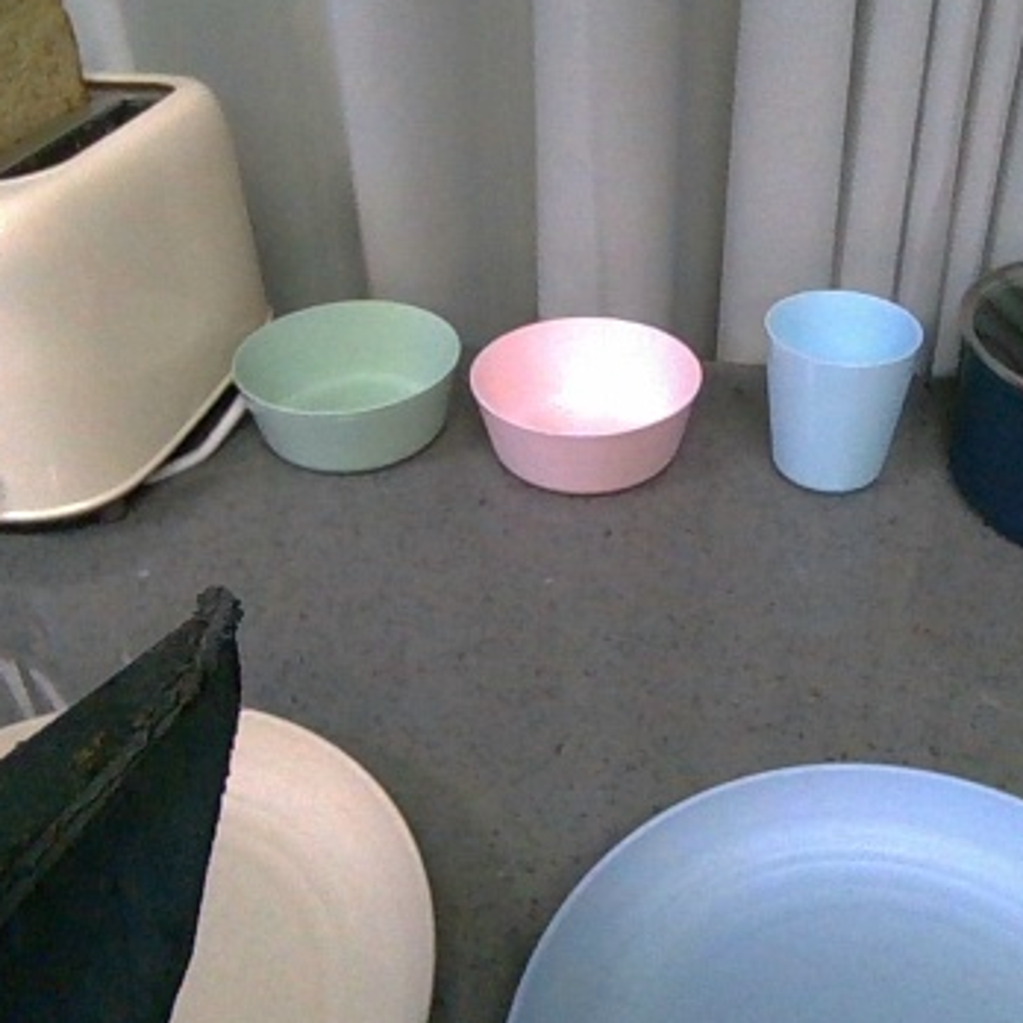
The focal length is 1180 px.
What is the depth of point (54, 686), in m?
0.463
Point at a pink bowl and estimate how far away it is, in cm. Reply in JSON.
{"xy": [583, 398], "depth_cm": 63.3}
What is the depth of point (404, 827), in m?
0.366
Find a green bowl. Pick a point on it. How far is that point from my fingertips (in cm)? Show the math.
Where the fingertips would meet: pixel (712, 647), depth ≈ 10.0 cm
Green bowl: pixel (342, 383), depth ≈ 64.9 cm
Ahead = object depth − fingertip depth = 64.9 − 10.0 = 54.9 cm
Right of the fingertips ≈ -16.2 cm
Down from the fingertips ≈ -2.3 cm
Distance = √(ahead² + right² + down²) = √(54.9² + (-16.2)² + (-2.3)²) = 57.3 cm
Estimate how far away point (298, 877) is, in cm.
37.4
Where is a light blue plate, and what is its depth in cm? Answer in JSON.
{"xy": [812, 921], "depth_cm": 37.2}
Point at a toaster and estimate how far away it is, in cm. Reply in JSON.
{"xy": [36, 318], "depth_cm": 48.7}
